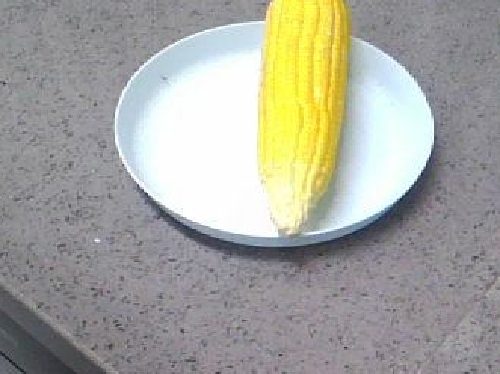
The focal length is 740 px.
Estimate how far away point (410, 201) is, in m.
0.422
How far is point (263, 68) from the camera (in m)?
0.418
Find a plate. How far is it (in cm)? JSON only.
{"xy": [188, 104], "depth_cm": 45.4}
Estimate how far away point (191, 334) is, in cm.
36.2
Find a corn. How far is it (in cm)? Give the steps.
Location: (308, 18)
Edges: (258, 102), (342, 110)
Span in the image = sqrt((342 - 258)**2 + (110 - 102)**2) = 84 px
True span ~ 4.6 cm
Depth = focal length * true span / span in the image = 740 * 4.6 / 84 = 40.5 cm
